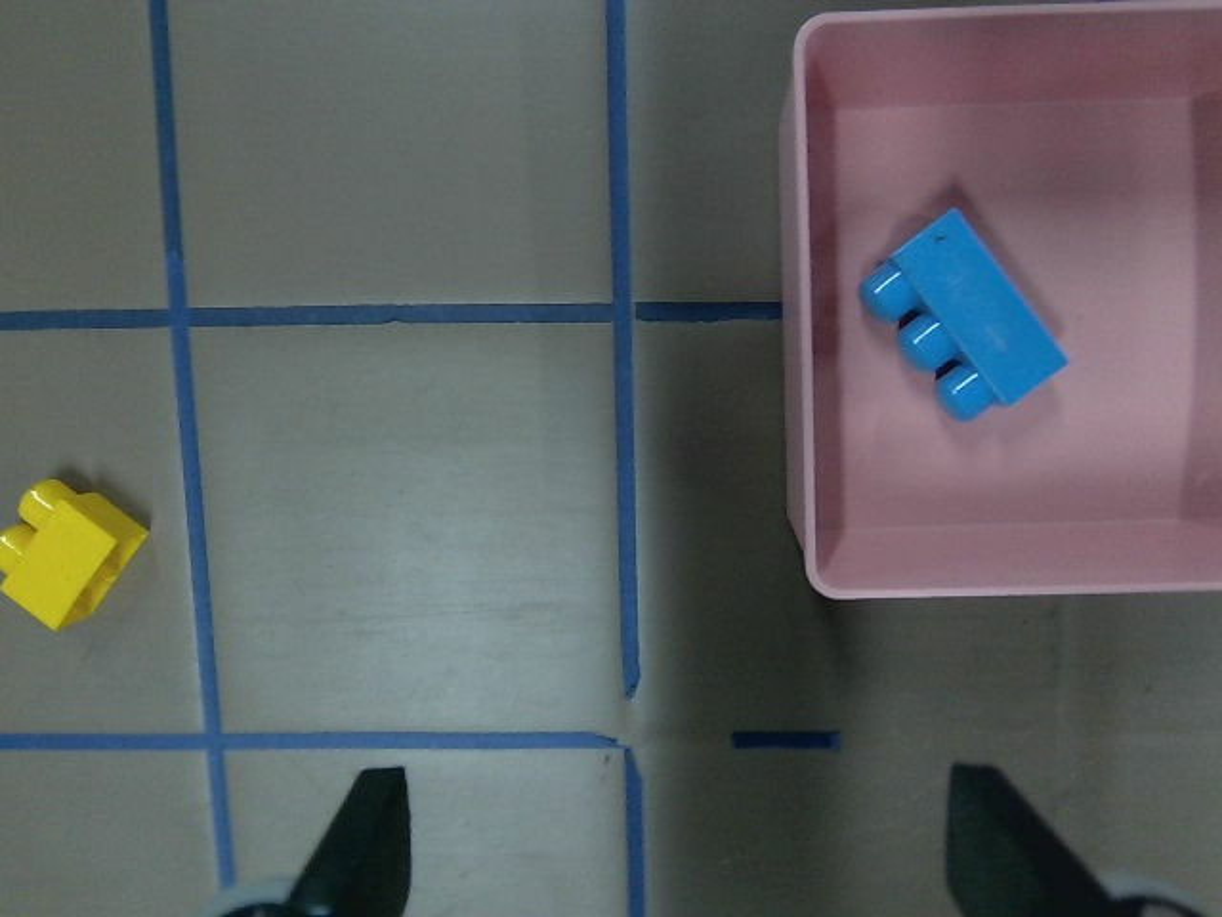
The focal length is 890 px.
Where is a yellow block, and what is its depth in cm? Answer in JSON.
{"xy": [65, 554], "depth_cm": 47.8}
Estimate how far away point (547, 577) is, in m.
0.501
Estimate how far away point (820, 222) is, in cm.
46.7
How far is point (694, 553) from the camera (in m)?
0.496
